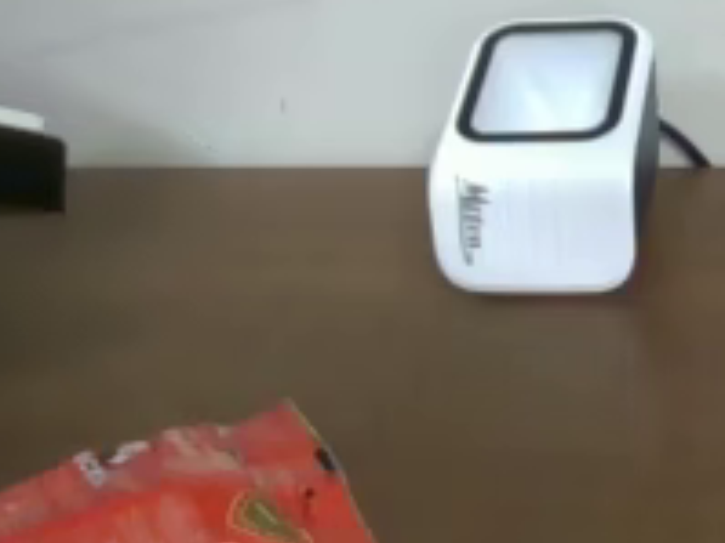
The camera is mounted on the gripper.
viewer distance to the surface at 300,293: 572 mm
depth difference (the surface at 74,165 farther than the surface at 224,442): 369 mm
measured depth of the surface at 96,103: 758 mm
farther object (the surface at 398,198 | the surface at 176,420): the surface at 398,198
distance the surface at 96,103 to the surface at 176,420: 319 mm
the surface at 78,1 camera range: 728 mm
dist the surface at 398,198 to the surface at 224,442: 263 mm
